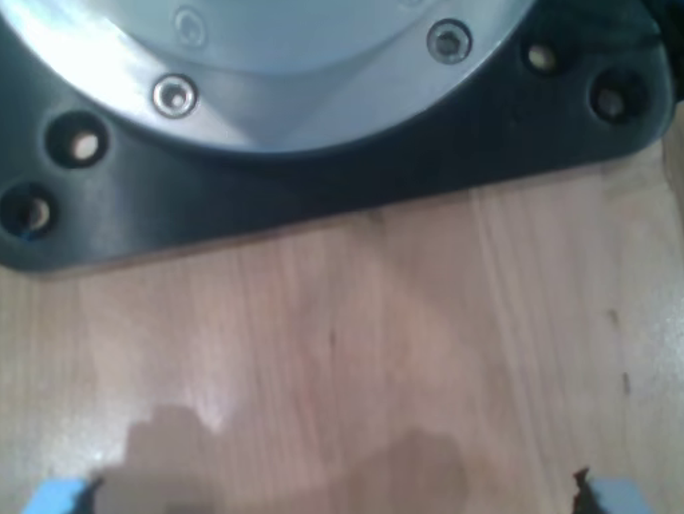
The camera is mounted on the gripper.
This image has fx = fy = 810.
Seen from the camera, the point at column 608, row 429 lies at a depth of 7 in.
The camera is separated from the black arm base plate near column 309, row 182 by 6 in.
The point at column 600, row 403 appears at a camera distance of 7 in.
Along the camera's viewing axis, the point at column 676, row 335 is 7 in out.
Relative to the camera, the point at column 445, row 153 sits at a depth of 6 in.
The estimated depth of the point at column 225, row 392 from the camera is 7 in.
